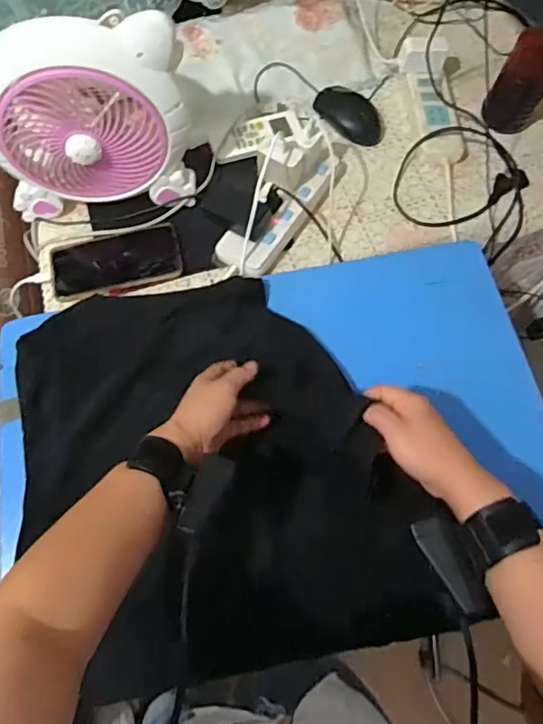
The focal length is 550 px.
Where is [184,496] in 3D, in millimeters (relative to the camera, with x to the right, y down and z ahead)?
(-70, 104, 457)

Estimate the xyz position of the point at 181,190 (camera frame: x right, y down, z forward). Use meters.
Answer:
(-0.116, -0.221, 0.685)

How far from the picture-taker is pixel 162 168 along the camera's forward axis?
2.133ft

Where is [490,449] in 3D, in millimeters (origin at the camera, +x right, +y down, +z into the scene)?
(231, 89, 613)

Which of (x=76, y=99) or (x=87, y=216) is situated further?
(x=87, y=216)

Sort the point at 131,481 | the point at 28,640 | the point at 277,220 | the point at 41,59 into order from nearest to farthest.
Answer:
1. the point at 28,640
2. the point at 131,481
3. the point at 41,59
4. the point at 277,220

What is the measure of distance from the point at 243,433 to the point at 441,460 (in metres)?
0.205

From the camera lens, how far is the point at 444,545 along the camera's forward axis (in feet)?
1.456

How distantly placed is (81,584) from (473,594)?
27.5cm

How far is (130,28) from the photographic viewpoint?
509 mm

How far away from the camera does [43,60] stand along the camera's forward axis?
516 millimetres

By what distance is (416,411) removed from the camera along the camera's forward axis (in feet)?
1.644

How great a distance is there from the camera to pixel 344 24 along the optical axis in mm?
770

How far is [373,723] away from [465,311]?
412 millimetres

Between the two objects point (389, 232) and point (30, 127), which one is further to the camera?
point (389, 232)

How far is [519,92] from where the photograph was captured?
701 mm

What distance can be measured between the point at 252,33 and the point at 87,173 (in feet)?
1.103

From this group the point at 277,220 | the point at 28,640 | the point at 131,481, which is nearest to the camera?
the point at 28,640

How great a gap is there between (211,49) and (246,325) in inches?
17.00

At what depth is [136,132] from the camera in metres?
0.600

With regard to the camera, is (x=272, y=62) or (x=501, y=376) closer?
(x=501, y=376)

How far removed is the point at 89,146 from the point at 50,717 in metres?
0.505

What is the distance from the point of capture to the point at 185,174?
68.2 centimetres
